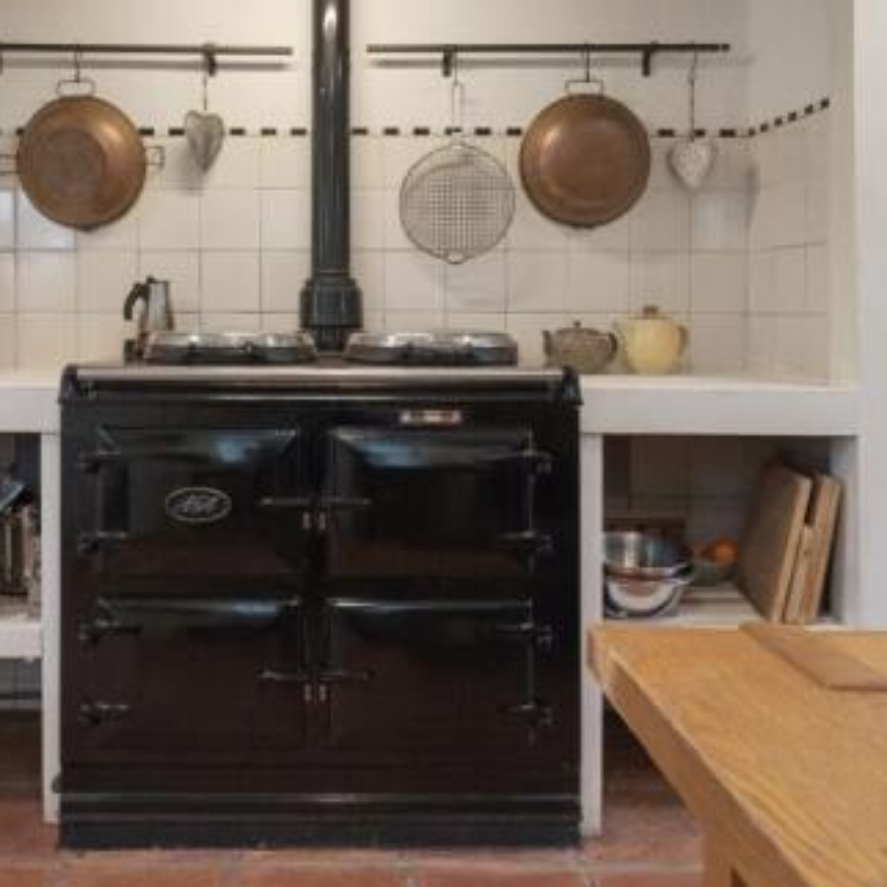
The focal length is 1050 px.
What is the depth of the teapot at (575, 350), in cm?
249.0
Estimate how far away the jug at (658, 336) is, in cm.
252.0
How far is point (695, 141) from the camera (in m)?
2.603
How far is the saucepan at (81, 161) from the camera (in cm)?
253.5
